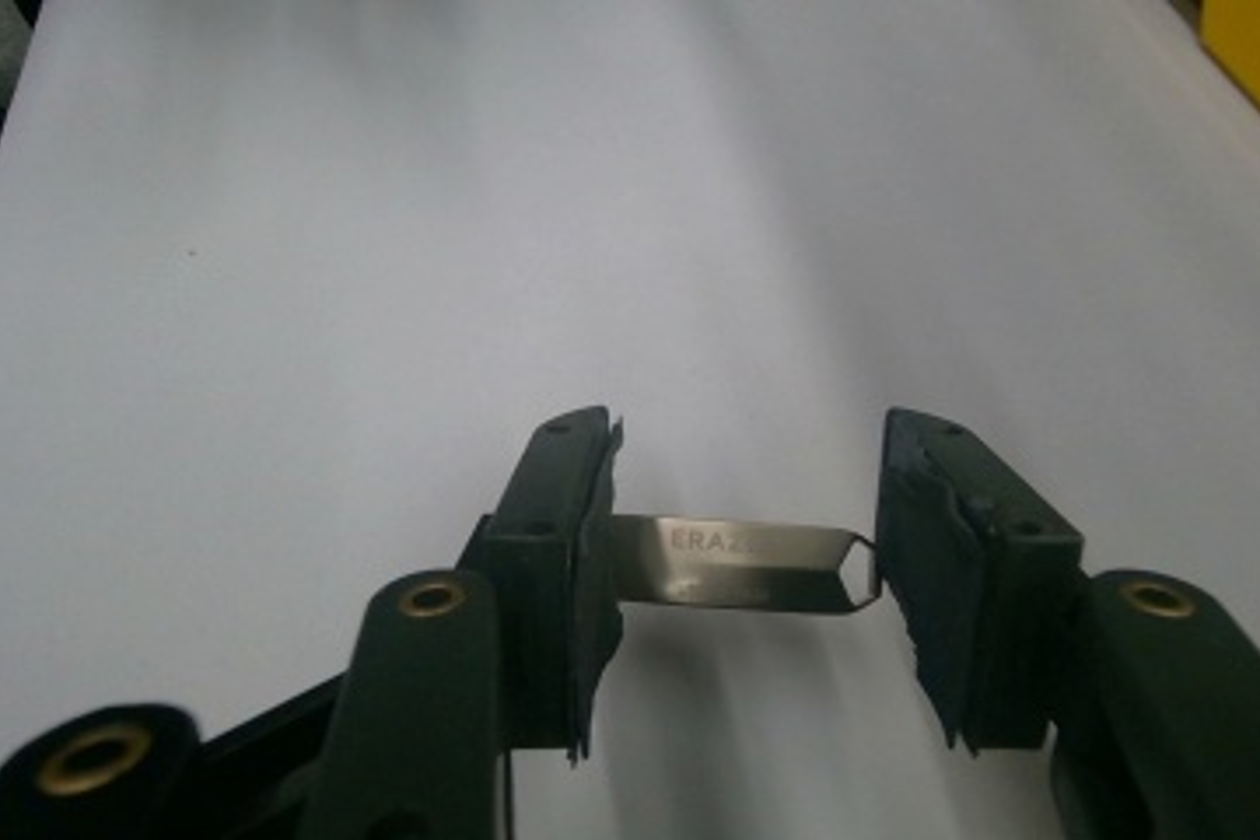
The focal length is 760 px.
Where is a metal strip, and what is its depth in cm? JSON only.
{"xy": [736, 565], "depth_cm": 9.4}
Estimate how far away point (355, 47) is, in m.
0.189
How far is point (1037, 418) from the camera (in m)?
0.145
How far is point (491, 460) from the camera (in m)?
0.133
